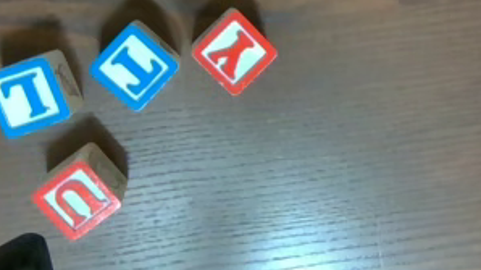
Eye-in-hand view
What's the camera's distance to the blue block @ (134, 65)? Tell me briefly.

About 0.240 metres.

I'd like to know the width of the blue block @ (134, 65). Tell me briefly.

Best guess: 0.031 metres.

